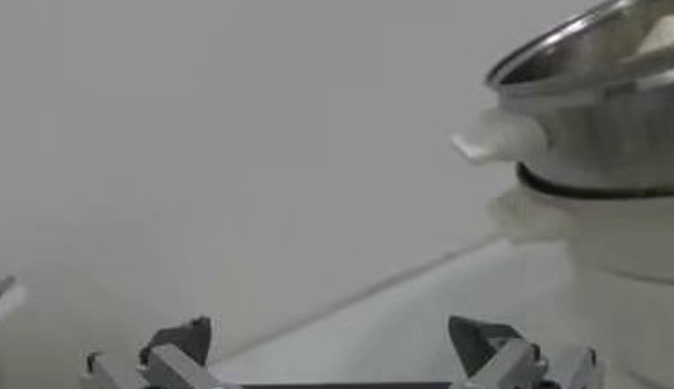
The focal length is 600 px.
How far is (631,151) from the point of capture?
31.5 cm

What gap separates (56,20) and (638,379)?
66.8cm

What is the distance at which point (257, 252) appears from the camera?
73.0 cm

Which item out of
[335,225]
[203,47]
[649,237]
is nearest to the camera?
[649,237]

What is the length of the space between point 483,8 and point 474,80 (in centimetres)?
7.9

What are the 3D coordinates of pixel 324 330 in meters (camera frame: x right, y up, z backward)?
(-0.016, -0.157, -0.690)

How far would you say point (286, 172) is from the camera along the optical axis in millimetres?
707

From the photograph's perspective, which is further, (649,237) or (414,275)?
(414,275)

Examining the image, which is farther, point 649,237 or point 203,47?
point 203,47

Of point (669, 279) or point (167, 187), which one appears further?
point (167, 187)

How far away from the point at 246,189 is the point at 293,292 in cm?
14.3

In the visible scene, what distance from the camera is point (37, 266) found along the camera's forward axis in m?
0.733

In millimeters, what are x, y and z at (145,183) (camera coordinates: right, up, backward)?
(-234, 13, -709)

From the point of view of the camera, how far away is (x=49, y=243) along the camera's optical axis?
0.726 m

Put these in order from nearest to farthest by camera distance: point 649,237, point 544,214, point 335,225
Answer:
point 649,237
point 544,214
point 335,225

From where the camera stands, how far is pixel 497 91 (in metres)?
0.391

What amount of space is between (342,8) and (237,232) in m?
0.291

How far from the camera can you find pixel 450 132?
2.291 ft

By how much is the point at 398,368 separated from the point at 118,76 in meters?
0.450

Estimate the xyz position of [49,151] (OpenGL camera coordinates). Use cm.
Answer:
(-35.0, 5.3, -69.9)

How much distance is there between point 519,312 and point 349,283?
241 mm

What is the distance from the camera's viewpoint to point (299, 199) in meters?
0.715

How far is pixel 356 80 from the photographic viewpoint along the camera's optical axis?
68.3 centimetres
